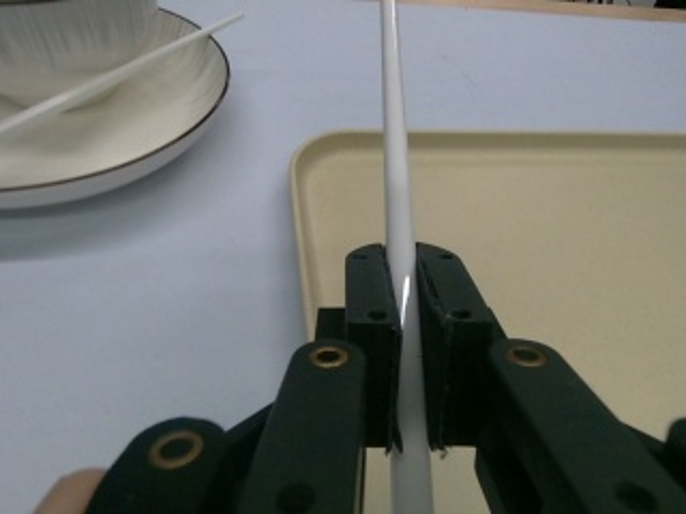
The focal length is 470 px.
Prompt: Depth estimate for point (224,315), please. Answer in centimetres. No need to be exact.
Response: 18

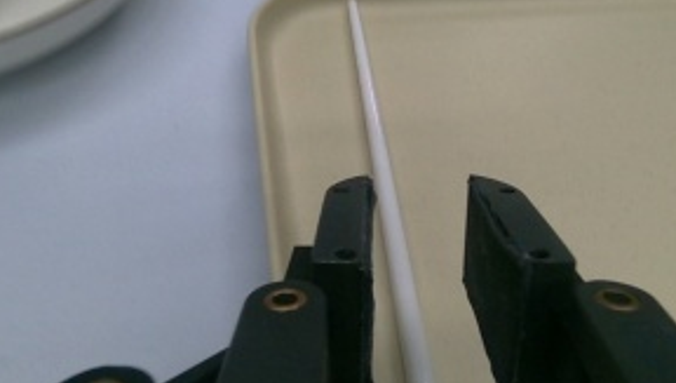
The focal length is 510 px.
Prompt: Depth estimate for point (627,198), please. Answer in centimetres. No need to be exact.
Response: 16

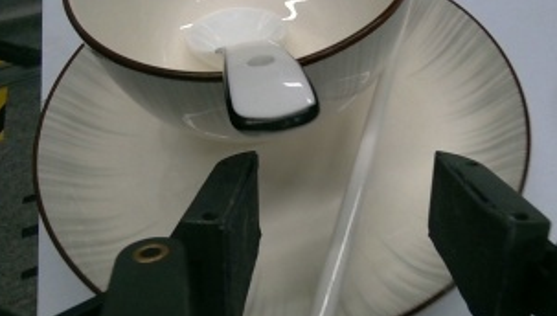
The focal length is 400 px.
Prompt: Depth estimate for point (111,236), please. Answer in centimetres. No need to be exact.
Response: 14

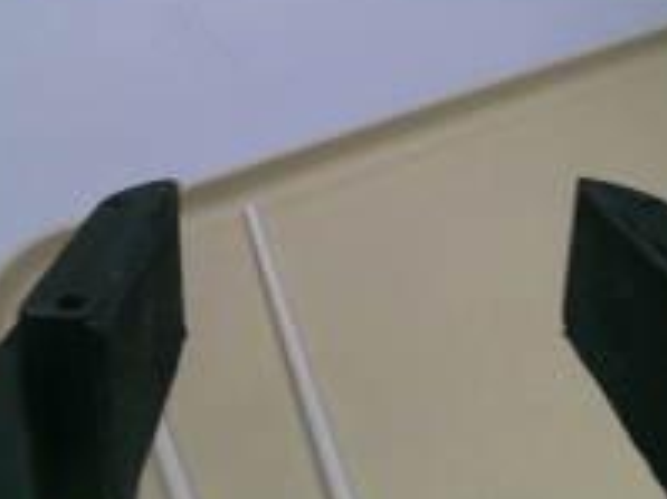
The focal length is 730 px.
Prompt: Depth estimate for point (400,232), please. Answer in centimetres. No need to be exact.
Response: 27

